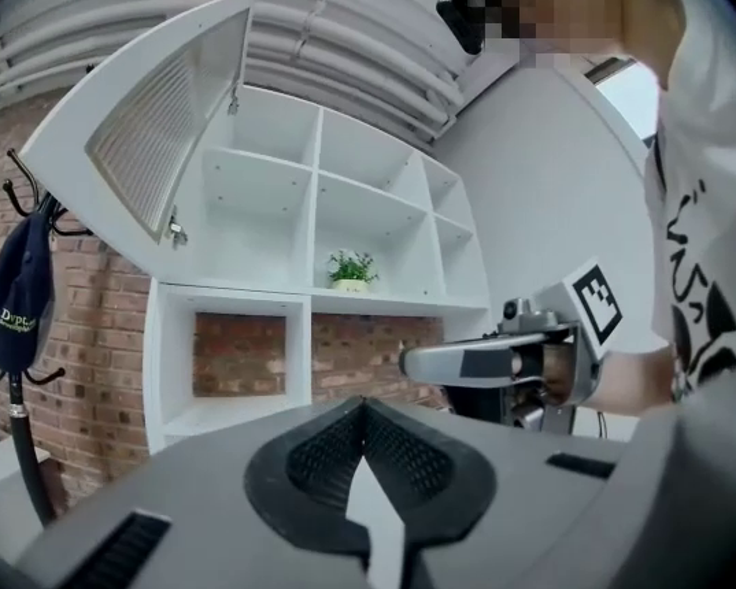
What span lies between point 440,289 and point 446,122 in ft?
4.343

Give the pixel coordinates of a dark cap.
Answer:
[17, 306]

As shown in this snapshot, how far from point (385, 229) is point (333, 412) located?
0.762 m

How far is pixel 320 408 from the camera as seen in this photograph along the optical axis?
0.310ft

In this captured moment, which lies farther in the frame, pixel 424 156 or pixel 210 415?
pixel 424 156

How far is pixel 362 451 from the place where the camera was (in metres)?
0.100

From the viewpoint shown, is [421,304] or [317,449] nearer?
[317,449]

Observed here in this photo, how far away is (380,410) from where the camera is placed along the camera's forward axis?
96mm

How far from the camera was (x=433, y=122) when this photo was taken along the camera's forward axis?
1.168m

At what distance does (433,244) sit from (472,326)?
16.09 inches

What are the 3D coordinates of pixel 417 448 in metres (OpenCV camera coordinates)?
(0.019, 0.057, 0.066)

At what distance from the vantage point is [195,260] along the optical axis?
419 millimetres

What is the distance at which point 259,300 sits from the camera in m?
0.360

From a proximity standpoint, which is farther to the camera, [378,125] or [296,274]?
[378,125]

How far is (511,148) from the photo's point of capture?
3.037 ft

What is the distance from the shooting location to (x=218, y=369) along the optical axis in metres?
0.517

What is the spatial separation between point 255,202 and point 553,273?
4.043 ft

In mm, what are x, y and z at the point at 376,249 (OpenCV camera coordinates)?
(34, -180, 822)
